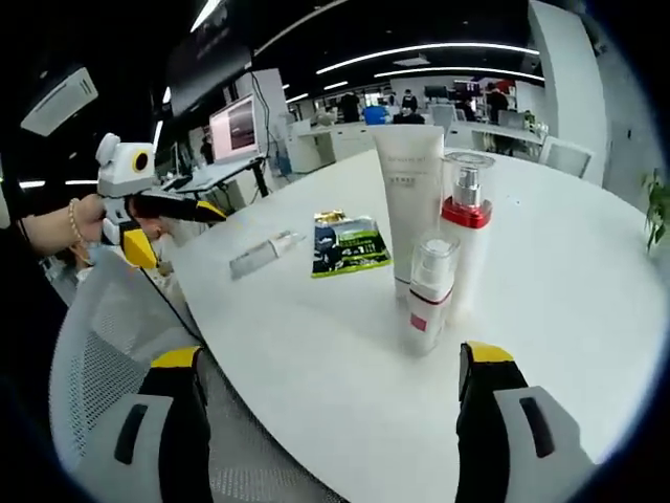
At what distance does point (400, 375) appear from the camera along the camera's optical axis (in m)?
0.18

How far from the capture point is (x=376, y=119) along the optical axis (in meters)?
2.43

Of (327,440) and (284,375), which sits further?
(284,375)

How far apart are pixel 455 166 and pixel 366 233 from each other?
0.25 meters

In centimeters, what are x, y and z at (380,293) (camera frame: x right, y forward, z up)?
(6.1, 27.1, -5.2)

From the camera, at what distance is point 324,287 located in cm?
30.2

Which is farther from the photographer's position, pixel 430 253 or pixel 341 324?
pixel 341 324

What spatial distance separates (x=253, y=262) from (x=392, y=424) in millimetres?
320

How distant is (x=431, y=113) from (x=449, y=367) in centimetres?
361.4

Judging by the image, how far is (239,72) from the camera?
1.532 ft

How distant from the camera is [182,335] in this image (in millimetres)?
260

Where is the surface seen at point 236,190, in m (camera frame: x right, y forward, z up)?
(-0.974, 2.056, 0.636)

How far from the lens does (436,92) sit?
3.68 metres

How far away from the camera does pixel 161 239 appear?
1.32 metres

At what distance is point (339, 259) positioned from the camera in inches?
13.44

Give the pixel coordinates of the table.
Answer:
(565, 262)

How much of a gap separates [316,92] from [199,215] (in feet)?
18.25

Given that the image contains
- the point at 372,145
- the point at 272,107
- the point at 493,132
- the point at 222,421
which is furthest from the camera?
the point at 272,107
